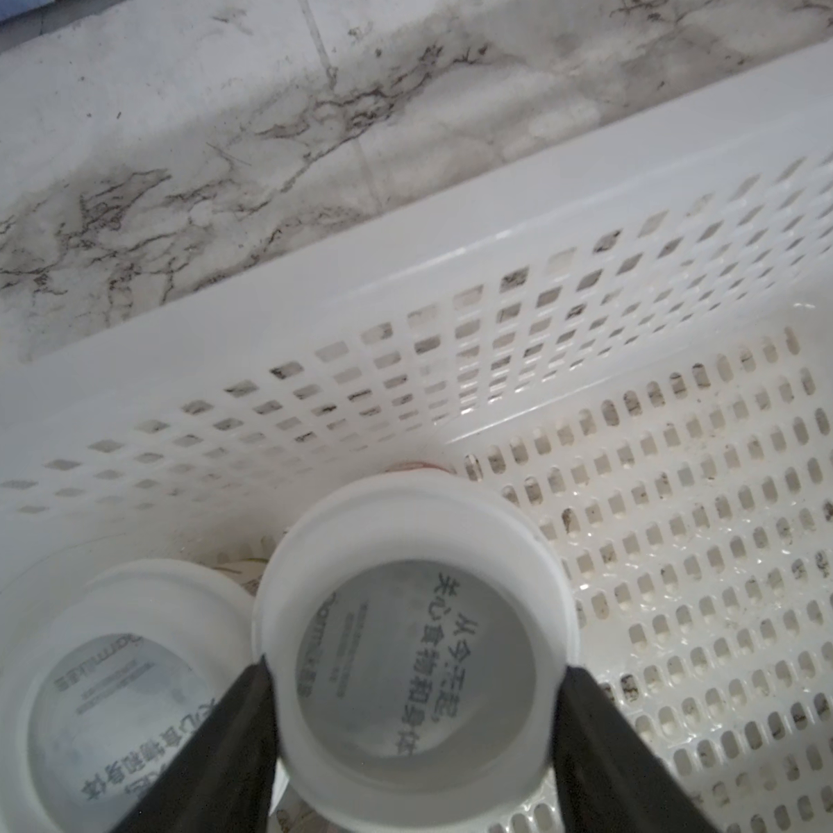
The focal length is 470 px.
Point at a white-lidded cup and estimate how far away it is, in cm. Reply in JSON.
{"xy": [411, 724], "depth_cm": 8.9}
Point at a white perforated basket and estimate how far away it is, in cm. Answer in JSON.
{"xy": [721, 331], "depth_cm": 17.8}
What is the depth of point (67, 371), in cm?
8.6
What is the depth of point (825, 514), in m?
0.181
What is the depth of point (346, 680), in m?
0.089
